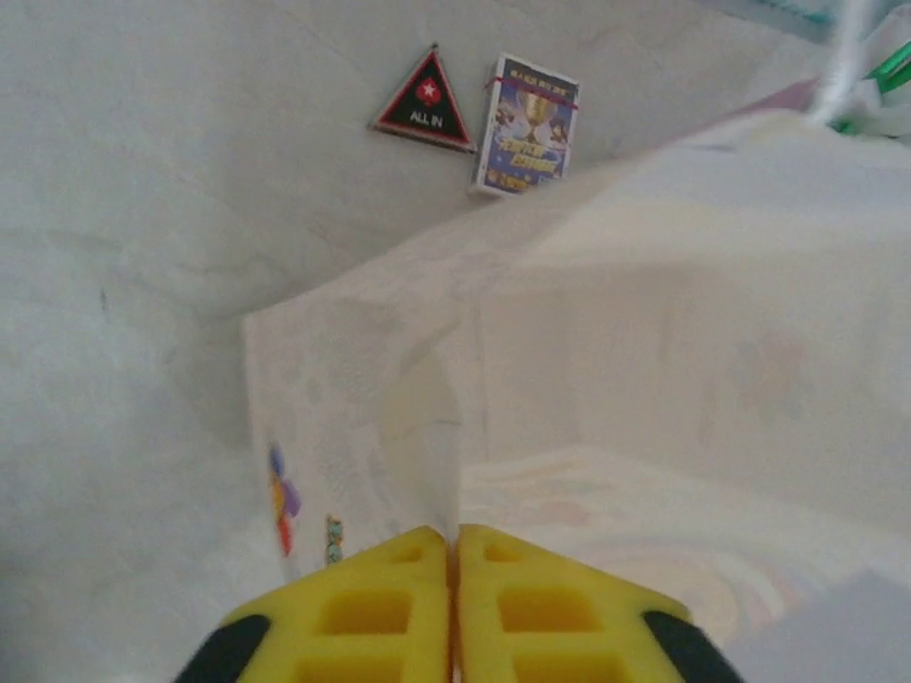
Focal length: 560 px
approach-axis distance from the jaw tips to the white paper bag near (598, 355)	21.5 cm
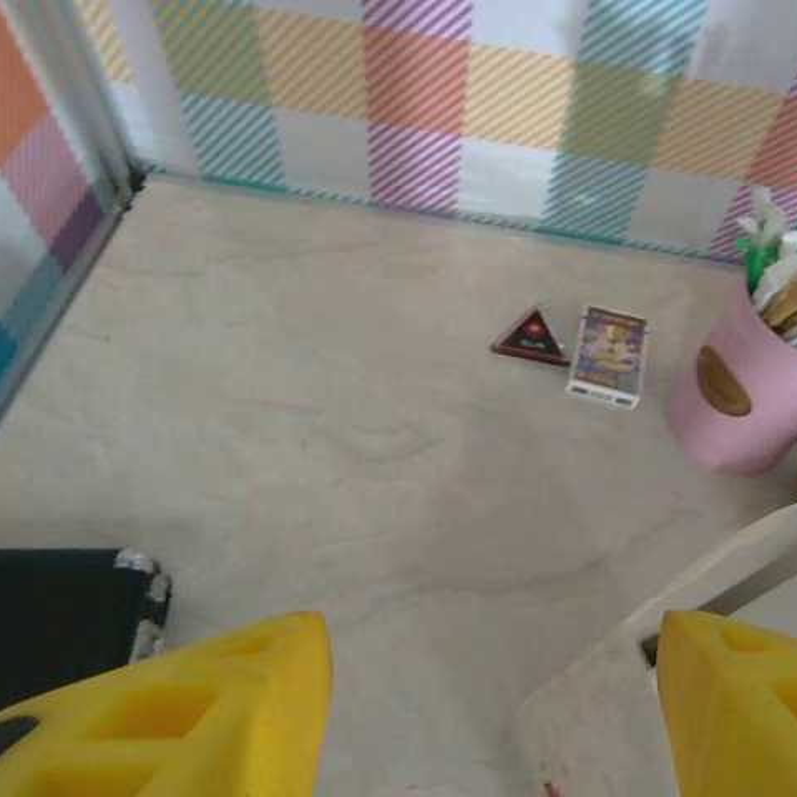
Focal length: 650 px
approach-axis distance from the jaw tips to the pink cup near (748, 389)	33.2 cm
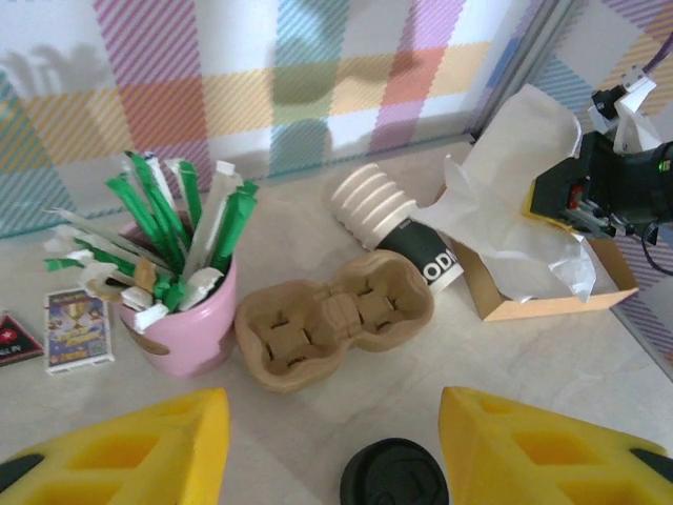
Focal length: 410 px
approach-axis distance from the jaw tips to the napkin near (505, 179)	32.7 cm
